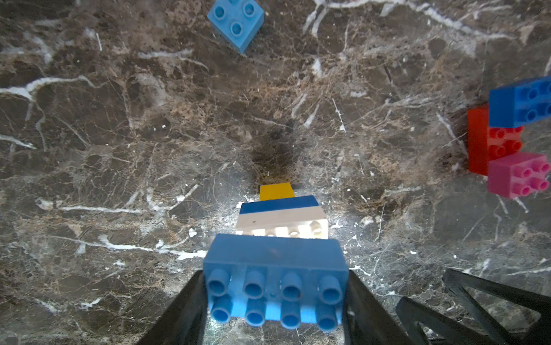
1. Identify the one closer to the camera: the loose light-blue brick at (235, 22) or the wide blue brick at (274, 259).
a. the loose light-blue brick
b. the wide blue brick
b. the wide blue brick
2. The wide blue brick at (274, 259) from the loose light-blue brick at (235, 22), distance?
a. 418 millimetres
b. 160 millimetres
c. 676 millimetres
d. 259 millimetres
b. 160 millimetres
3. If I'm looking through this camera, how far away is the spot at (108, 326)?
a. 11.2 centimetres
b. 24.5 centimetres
b. 24.5 centimetres
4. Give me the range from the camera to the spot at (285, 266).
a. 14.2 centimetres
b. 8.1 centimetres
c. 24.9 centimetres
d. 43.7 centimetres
b. 8.1 centimetres
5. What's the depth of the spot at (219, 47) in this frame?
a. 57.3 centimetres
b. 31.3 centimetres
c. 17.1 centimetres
c. 17.1 centimetres
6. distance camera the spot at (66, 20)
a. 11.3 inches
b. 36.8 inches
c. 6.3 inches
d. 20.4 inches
c. 6.3 inches
